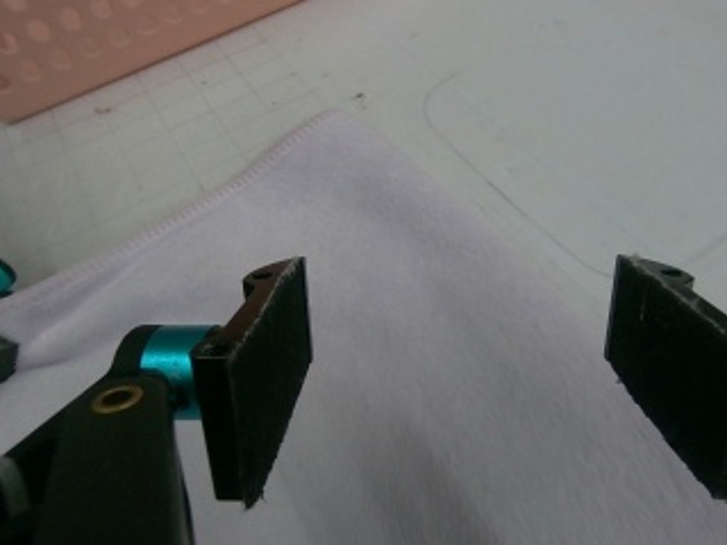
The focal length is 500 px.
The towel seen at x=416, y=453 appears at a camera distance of 15.3 cm.
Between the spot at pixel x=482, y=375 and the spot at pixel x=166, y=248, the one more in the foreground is the spot at pixel x=482, y=375.
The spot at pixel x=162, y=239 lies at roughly 21.5 cm from the camera.
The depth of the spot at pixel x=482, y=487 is 14.4 cm.
